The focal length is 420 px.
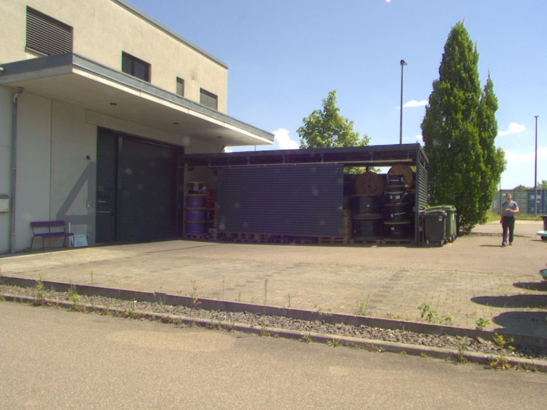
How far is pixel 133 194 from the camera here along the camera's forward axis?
1735cm

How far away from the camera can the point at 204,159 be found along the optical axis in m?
19.7

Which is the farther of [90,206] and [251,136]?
[251,136]

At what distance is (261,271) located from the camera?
9335 mm

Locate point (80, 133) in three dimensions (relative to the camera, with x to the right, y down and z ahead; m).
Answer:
(-6.69, -2.39, 14.60)

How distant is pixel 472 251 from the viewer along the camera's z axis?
517 inches

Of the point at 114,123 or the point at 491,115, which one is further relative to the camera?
the point at 491,115

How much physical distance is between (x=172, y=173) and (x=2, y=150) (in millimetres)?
8115

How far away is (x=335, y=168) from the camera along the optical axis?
52.5 ft

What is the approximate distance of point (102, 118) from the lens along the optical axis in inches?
607

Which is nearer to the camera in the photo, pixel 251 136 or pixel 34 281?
pixel 34 281

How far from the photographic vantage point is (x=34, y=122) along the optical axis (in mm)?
13047

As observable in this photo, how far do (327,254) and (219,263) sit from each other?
3571 mm

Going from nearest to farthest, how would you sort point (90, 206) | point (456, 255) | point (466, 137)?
point (456, 255) → point (90, 206) → point (466, 137)

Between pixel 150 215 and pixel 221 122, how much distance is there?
199 inches

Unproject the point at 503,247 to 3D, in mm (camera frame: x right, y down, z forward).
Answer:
(7798, 1376, 14052)

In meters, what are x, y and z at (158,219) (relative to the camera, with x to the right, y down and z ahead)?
(-5.15, 0.63, 18.80)

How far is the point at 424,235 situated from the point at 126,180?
38.7ft

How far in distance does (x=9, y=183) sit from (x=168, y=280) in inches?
293

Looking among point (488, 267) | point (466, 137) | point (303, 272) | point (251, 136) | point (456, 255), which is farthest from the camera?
point (251, 136)

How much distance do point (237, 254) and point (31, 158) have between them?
6991mm

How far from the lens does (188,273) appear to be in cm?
901

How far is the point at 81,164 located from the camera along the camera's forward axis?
1460 cm
